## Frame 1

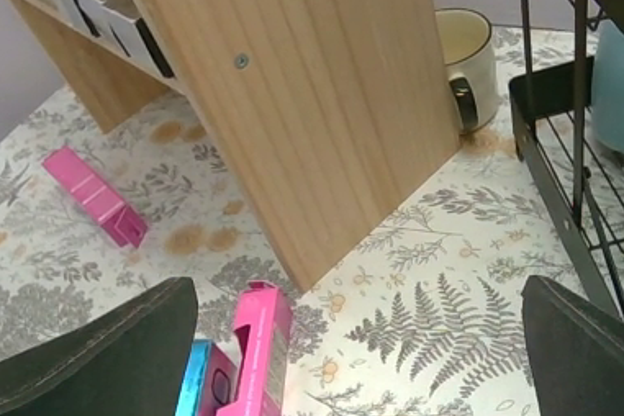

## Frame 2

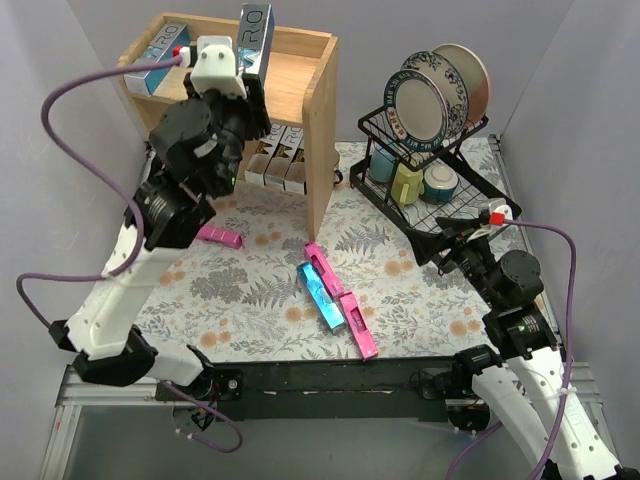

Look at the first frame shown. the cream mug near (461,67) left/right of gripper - right
